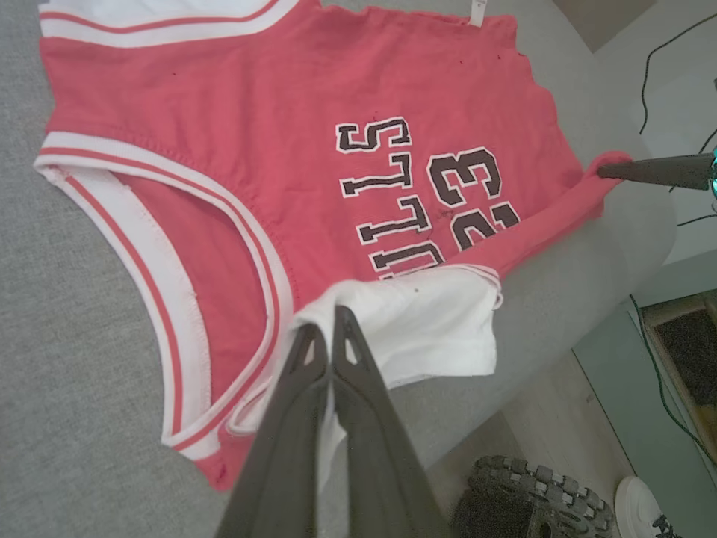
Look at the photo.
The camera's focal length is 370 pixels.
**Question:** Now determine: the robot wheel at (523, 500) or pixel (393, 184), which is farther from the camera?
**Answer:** robot wheel at (523, 500)

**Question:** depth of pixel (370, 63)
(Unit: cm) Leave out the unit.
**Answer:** 27.8

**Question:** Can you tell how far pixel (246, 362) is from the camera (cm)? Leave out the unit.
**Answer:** 17.8

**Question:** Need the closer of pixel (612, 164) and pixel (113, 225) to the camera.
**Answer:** pixel (113, 225)

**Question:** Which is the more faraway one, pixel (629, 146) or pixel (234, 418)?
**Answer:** pixel (629, 146)

